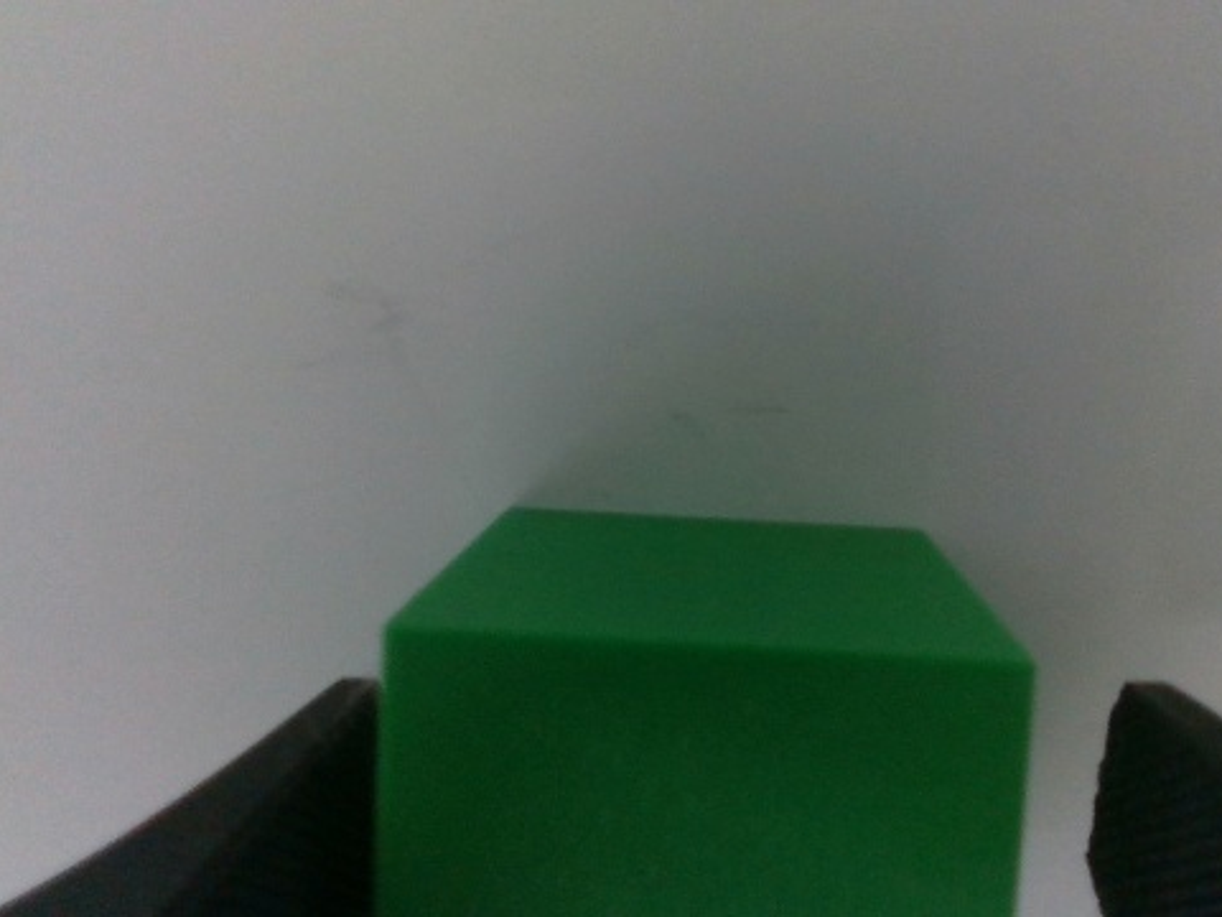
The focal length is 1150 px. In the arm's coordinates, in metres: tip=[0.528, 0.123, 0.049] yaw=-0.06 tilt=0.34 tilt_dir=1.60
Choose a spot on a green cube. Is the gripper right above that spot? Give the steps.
Green cube: at (711, 714)
Where the gripper would land: (741, 774)
Gap right in the image: about -0.003 m
Gap up in the image: about 0.014 m
Image right, in the arm's axes = (cos(yaw), sin(yaw)) = (cos(-0.06), sin(-0.06)) = (0.998, -0.060)
Image up, in the arm's axes = (-sin(yaw), cos(yaw)) = (0.060, 0.998)
Move = gap right * image right + gap up * image up = -0.003 * (0.998, -0.060) + 0.014 * (0.060, 0.998) = (-0.002, 0.014) m
New position = tip + move = (0.528, 0.123) + (-0.002, 0.014) = (0.526, 0.137) m
Length of the move = sqrt((-0.002)^2 + 0.014^2) = 0.014 m
Lined up (within 0.02 m)? 0.014 < 0.02, so yes
